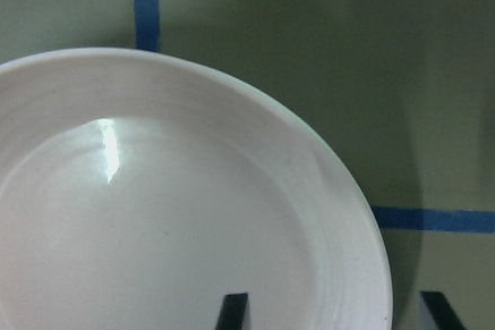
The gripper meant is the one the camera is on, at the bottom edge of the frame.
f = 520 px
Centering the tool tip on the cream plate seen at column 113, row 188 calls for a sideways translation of 0.093 m left.
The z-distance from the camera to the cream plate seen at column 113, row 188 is 0.237 m.
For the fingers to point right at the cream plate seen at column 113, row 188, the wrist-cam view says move up.
